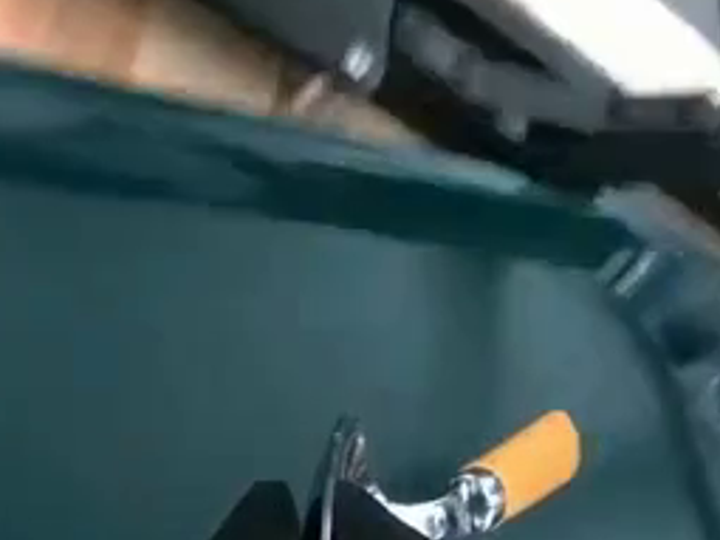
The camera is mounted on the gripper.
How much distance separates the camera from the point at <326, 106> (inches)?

About 11.6 inches.

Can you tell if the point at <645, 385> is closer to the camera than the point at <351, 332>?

Nope.

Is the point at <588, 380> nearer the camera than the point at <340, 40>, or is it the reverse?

The point at <340, 40>.

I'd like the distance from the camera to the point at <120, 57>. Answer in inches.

About 9.9 inches.

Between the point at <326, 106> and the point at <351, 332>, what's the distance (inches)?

About 3.1 inches.

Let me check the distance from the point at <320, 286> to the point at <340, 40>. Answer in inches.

About 2.8 inches.

